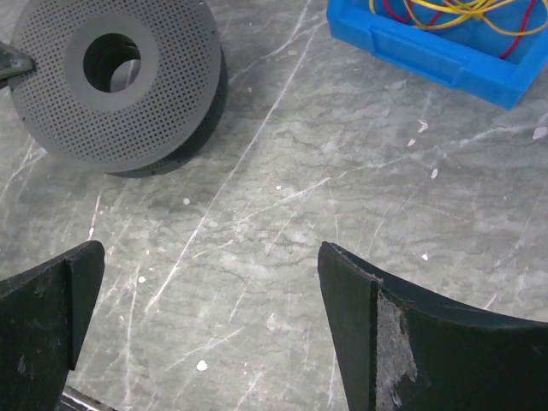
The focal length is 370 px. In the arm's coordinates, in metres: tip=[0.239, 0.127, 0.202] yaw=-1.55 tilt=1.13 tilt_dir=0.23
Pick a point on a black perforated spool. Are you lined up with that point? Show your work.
Black perforated spool: pixel (133, 132)
Spot straight below the gripper: (307, 269)
Offset right in the picture ≈ -0.138 m
Offset up in the picture ≈ 0.122 m
Picture right, in the arm's axes = (cos(yaw), sin(yaw)) = (cos(-1.55), sin(-1.55)) = (0.021, -1.000)
Picture up, in the arm's axes = (-sin(yaw), cos(yaw)) = (1.000, 0.021)
Move = offset right × picture right + offset up × picture up = -0.138 × (0.021, -1.000) + 0.122 × (1.000, 0.021) = (0.119, 0.141) m
Target = tip + move = (0.239, 0.127) + (0.119, 0.141) = (0.358, 0.268) m
Distance to move = √(0.119² + 0.141²) = 0.185 m
Lined up (within 0.02 m)? 0.185 ≥ 0.02, so no
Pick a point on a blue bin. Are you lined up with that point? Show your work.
Blue bin: pixel (450, 55)
Spot straight below the gripper: (307, 269)
Offset right in the picture ≈ 0.118 m
Offset up in the picture ≈ 0.143 m
Picture right, in the arm's axes = (cos(yaw), sin(yaw)) = (cos(-1.55), sin(-1.55)) = (0.021, -1.000)
Picture up, in the arm's axes = (-sin(yaw), cos(yaw)) = (1.000, 0.021)
Move = offset right × picture right + offset up × picture up = 0.118 × (0.021, -1.000) + 0.143 × (1.000, 0.021) = (0.145, -0.115) m
Target = tip + move = (0.239, 0.127) + (0.145, -0.115) = (0.384, 0.012) m
Distance to move = √(0.145² + (-0.115)²) = 0.185 m
Lined up (within 0.02 m)? 0.185 ≥ 0.02, so no
